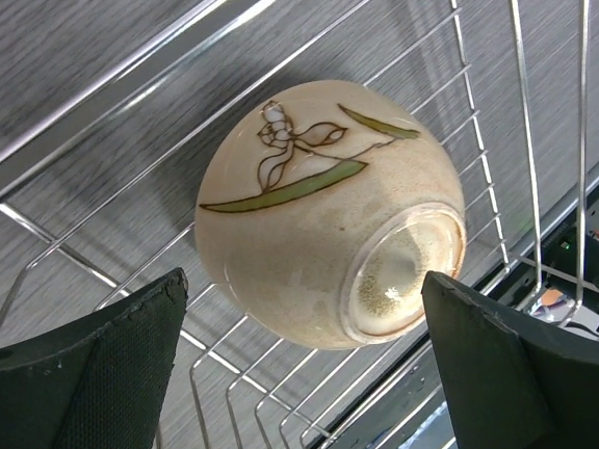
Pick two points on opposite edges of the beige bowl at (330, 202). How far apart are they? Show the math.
Actual size: about 9.5 cm
Edges: (257, 318), (410, 115)
Size in pixels = sqrt((410 - 257)^2 + (318 - 115)^2) = 254 px
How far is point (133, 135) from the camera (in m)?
0.163
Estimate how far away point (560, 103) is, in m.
0.309
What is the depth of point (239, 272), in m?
0.144
